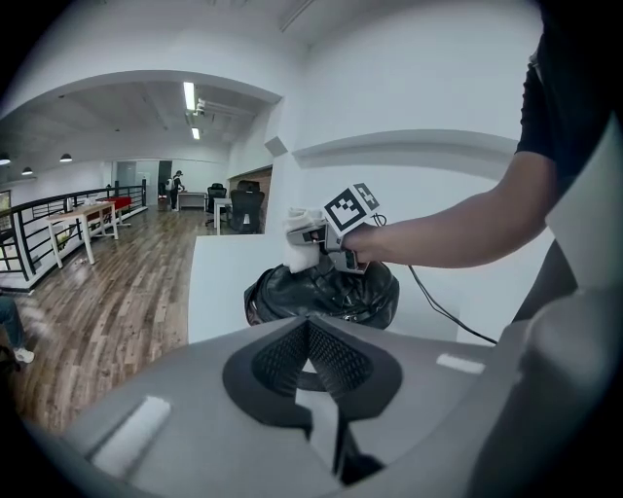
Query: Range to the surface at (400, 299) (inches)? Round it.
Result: About 17 inches.
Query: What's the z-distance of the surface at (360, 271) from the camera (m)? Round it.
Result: Roughly 0.27 meters from the viewpoint.
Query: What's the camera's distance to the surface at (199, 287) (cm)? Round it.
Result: 34 centimeters or so.
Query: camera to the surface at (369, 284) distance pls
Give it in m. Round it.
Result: Approximately 0.31 meters.
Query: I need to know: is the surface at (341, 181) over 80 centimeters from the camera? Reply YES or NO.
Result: YES
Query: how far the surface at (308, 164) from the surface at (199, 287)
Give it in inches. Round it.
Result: The distance is about 60 inches.
